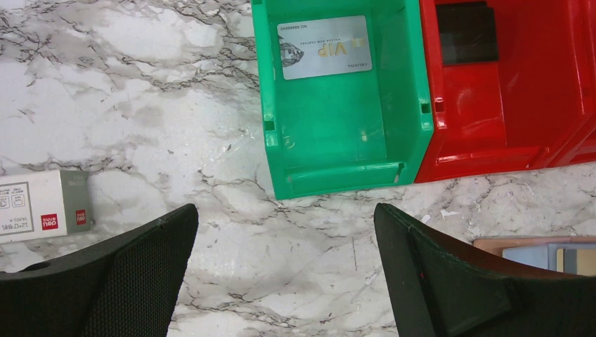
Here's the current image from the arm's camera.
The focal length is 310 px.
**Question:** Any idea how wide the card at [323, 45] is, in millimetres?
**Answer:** 54 mm, roughly.

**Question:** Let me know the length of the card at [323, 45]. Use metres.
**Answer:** It comes to about 0.09 m.

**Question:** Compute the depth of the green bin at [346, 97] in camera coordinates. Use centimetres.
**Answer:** Roughly 29 cm from the viewpoint.

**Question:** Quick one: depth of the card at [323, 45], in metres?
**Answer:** About 0.29 m from the camera.

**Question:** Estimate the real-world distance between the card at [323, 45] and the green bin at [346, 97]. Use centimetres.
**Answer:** My estimate is 6 cm.

